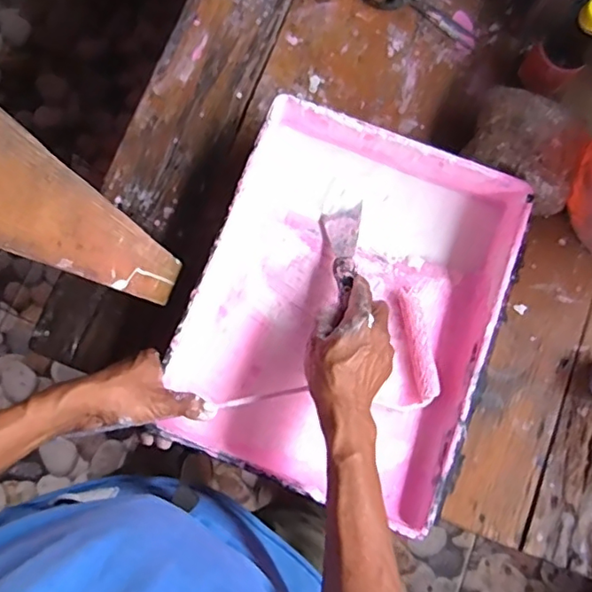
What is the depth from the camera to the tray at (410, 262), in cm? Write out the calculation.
Edges: (413, 140), (285, 486)
Physical span across the view ≈ 37.4 cm
Span in the image = √((413 - 285)² + (486 - 140)²) = 369 px
Focal length ≈ 550 px
Depth = focal length · physical span / span in the image = 550 · 37.4 / 369 = 55.7 cm
